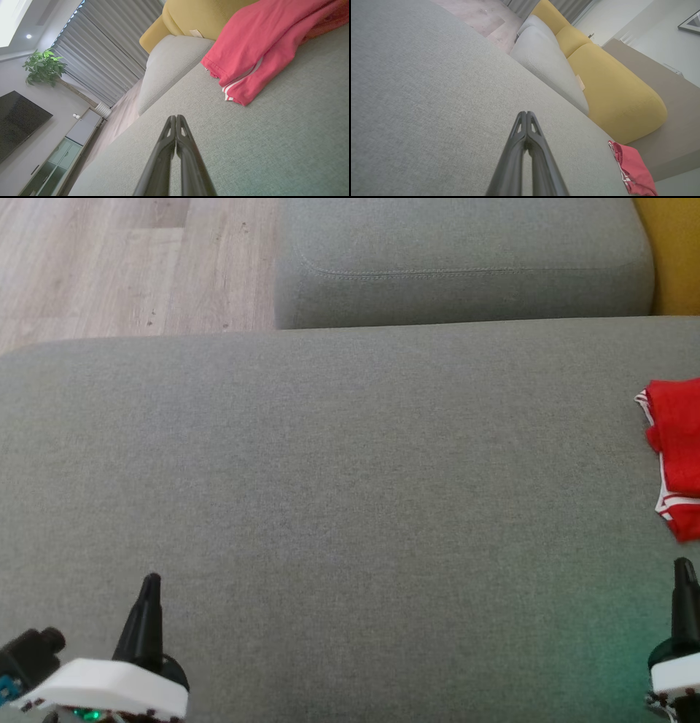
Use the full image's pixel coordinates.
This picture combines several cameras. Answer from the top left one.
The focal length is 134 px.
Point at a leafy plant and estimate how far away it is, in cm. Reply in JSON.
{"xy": [43, 66], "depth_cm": 257.9}
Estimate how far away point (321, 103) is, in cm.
13.3
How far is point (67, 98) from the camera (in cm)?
301.5
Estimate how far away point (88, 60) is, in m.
3.443
